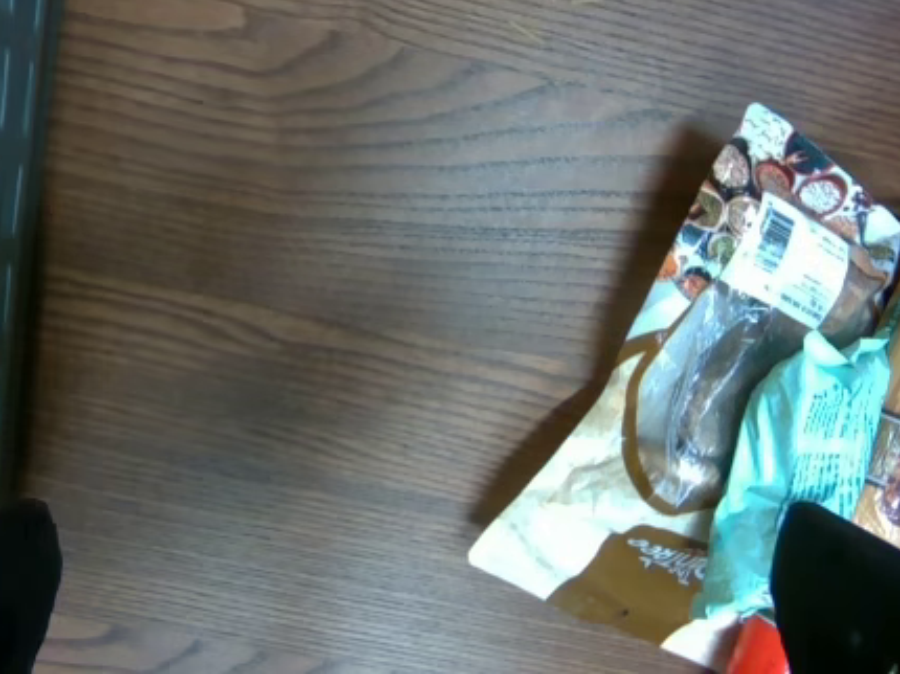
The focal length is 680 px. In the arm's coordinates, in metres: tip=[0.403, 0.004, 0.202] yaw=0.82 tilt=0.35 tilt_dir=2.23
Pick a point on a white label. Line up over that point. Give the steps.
White label: pixel (788, 264)
Where the gripper would land: (376, 322)
Gap right in the picture ≈ 0.162 m
Gap up in the picture ≈ 0.030 m
Picture right, in the arm's axes = (cos(yaw), sin(yaw)) = (cos(0.82), sin(0.82)) = (0.682, 0.731)
Picture up, in the arm's axes = (-sin(yaw), cos(yaw)) = (-0.731, 0.682)
Move = gap right × picture right + gap up × picture up = 0.162 × (0.682, 0.731) + 0.030 × (-0.731, 0.682) = (0.089, 0.139) m
Goal = tip + move = (0.403, 0.004) + (0.089, 0.139) = (0.492, 0.143) m
Distance to move = √(0.089² + 0.139²) = 0.165 m
Lined up to begin with (within 0.02 m)? 0.165 ≥ 0.02, so no
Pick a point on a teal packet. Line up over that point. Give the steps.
Teal packet: pixel (815, 402)
Where the gripper would land: (376, 322)
Gap right in the picture ≈ 0.170 m
Gap up in the picture ≈ -0.022 m
Picture right, in the arm's axes = (cos(yaw), sin(yaw)) = (cos(0.82), sin(0.82)) = (0.682, 0.731)
Picture up, in the arm's axes = (-sin(yaw), cos(yaw)) = (-0.731, 0.682)
Move = gap right × picture right + gap up × picture up = 0.170 × (0.682, 0.731) + (-0.022) × (-0.731, 0.682) = (0.132, 0.109) m
Goal = tip + move = (0.403, 0.004) + (0.132, 0.109) = (0.535, 0.113) m
Distance to move = √(0.132² + 0.109²) = 0.171 m
Lined up to begin with (within 0.02 m)? 0.171 ≥ 0.02, so no
